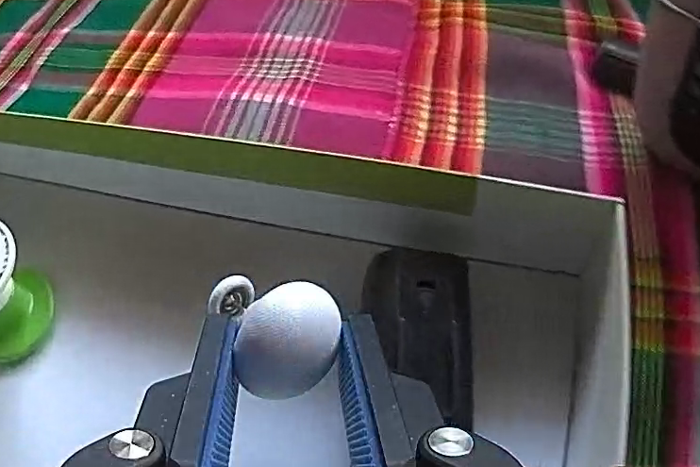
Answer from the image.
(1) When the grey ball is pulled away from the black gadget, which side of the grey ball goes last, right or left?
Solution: right
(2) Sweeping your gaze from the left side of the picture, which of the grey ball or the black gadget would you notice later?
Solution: the black gadget
